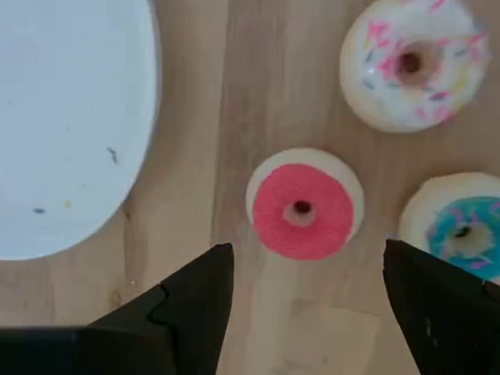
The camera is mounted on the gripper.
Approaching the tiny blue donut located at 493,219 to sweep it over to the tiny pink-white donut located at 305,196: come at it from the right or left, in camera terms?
Right
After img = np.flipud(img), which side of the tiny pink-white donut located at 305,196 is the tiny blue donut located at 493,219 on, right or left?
Right
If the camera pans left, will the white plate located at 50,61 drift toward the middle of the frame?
Yes
